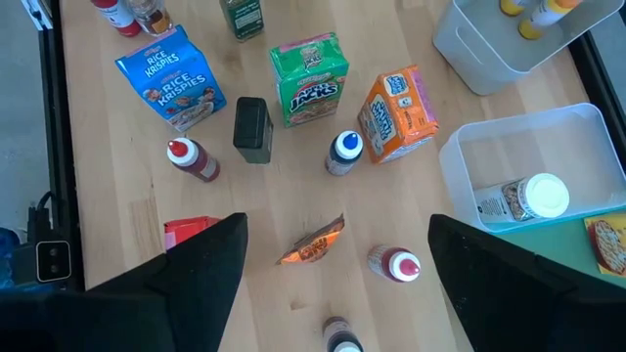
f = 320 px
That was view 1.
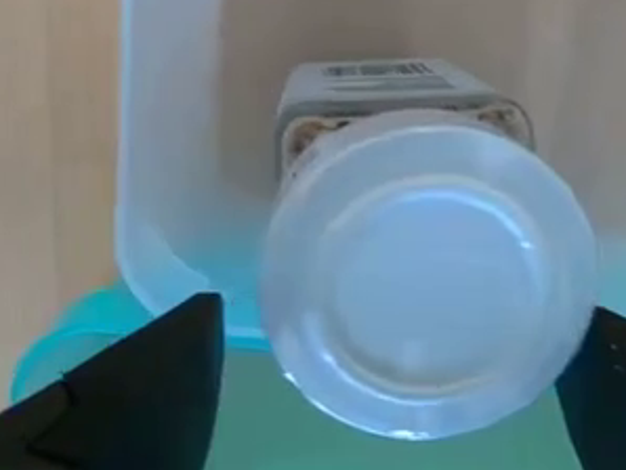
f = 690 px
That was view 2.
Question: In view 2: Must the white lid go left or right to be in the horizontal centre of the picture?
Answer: Left.

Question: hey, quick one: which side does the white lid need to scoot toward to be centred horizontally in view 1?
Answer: Left.

